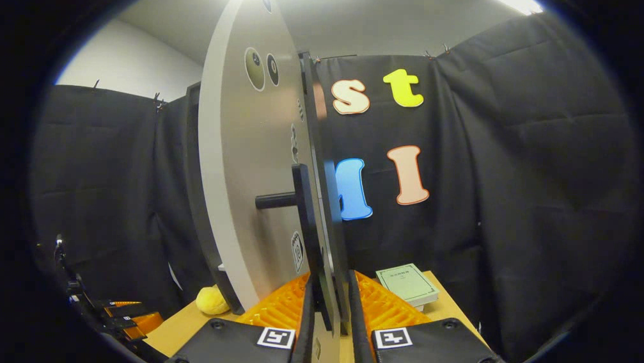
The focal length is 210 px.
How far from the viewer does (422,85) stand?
36.92 inches

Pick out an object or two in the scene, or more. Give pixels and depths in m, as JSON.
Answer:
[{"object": "open door", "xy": [255, 196], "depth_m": 0.120}, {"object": "book", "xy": [407, 283], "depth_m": 0.590}]

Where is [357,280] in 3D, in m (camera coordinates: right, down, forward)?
(0.023, 0.074, 0.119)

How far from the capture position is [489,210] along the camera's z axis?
0.670 meters

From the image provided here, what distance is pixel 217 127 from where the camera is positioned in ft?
0.290

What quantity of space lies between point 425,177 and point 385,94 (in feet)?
1.750

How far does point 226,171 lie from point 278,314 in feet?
0.279

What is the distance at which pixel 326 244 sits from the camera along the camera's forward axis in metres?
0.447

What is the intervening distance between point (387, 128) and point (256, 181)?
94.6 cm

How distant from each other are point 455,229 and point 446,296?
1.333ft

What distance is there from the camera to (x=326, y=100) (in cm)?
96.9

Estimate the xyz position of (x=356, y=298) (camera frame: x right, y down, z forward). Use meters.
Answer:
(0.018, 0.073, 0.094)

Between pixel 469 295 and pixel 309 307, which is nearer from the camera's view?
pixel 309 307

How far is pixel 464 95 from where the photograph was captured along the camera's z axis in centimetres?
75.6

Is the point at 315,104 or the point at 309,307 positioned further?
the point at 315,104

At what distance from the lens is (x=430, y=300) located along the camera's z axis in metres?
0.487

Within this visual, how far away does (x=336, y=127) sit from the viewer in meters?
0.956

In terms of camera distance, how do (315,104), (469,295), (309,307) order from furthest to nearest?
(469,295) > (315,104) > (309,307)
